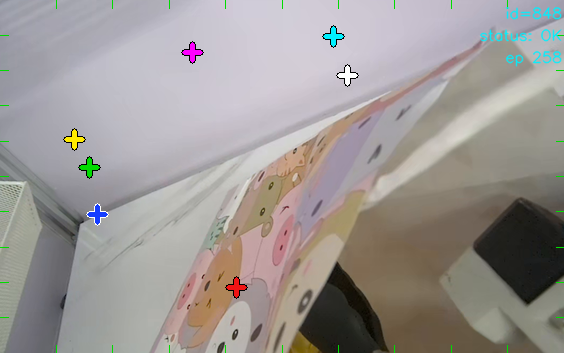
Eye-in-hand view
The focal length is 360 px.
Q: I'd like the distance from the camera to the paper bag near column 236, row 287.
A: 141mm.
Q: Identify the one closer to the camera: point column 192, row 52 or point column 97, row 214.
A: Point column 192, row 52.
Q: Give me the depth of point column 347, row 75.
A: 541mm.
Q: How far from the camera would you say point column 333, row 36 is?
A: 504mm.
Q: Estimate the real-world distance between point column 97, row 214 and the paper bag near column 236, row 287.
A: 557mm.
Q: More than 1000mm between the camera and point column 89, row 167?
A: No.
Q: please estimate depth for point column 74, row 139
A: 514mm.
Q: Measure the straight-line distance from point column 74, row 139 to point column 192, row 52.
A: 214mm.
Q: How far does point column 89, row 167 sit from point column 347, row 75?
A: 410mm.
